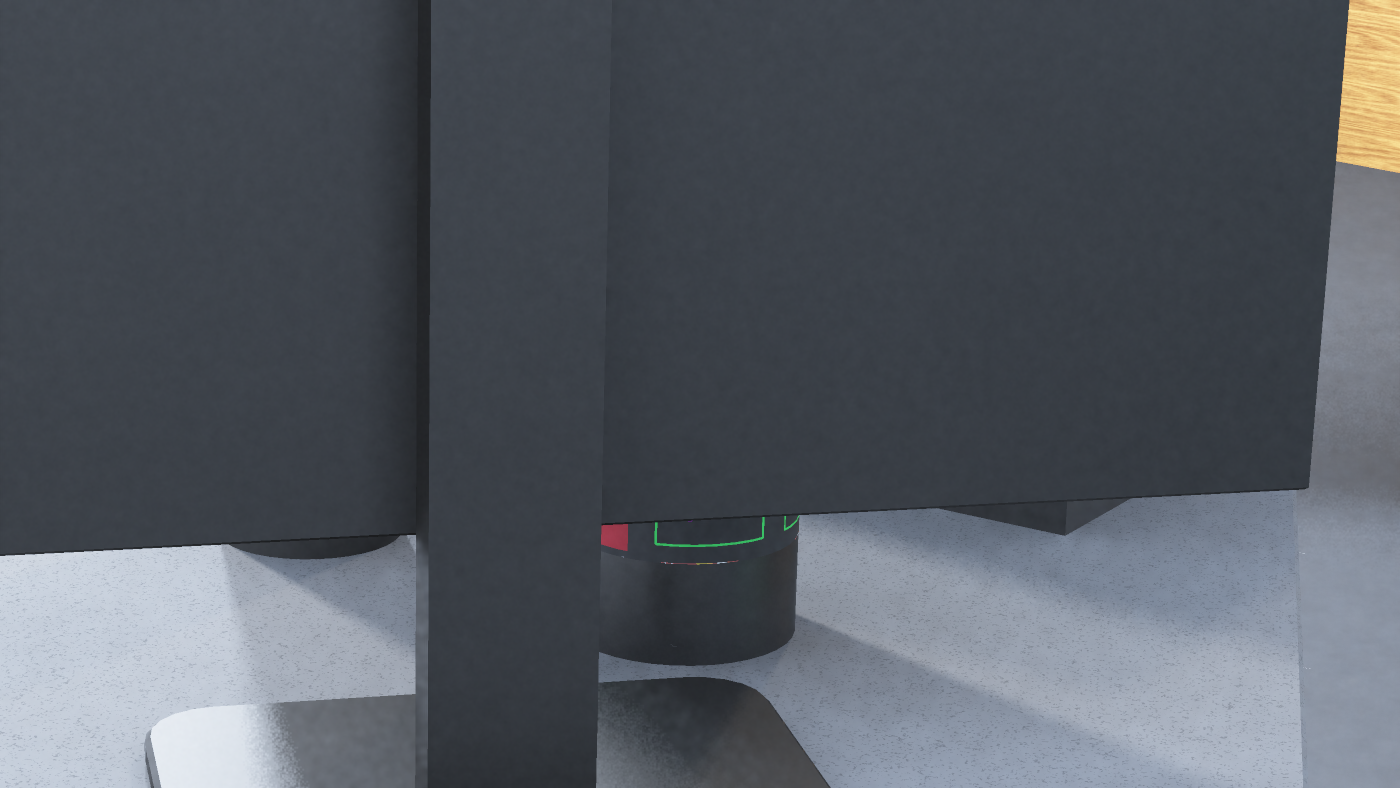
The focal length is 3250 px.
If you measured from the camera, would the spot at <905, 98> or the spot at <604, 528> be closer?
The spot at <905, 98>

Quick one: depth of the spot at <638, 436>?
104.9cm

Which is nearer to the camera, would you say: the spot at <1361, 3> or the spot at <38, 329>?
The spot at <38, 329>

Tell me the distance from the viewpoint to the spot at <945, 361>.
106.7cm

